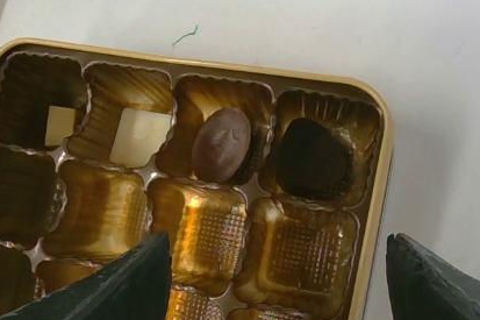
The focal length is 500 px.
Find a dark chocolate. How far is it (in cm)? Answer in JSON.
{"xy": [221, 144], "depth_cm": 22.1}
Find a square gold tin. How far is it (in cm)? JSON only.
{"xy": [57, 208], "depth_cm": 21.9}
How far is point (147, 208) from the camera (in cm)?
20.7
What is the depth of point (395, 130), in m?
0.237
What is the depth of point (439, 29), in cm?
23.7
